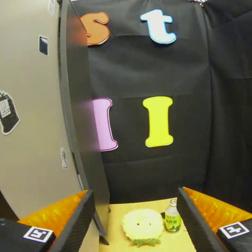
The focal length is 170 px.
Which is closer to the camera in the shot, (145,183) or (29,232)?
(29,232)

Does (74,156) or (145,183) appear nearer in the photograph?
(74,156)

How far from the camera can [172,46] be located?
816 mm

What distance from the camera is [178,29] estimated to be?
79.8 centimetres

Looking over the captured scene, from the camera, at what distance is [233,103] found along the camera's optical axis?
727mm

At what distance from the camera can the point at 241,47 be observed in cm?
59.8

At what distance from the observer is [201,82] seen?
0.853 metres

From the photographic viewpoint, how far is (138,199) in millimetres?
970

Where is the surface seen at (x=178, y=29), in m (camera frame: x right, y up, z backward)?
(0.287, 0.623, -0.798)

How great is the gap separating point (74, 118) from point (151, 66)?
1.968 ft

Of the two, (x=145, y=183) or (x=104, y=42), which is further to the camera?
(x=145, y=183)

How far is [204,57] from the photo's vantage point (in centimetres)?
82.8

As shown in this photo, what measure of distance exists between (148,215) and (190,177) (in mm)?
476

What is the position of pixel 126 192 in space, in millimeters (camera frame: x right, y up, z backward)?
(-4, -449, -959)

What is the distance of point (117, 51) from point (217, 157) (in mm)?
857

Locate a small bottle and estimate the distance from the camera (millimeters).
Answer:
(172, 219), 505 millimeters

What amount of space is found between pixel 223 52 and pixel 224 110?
1.164ft

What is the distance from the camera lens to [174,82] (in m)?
0.852

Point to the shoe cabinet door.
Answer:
(81, 107)

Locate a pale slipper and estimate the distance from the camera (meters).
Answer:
(142, 226), 0.526 meters
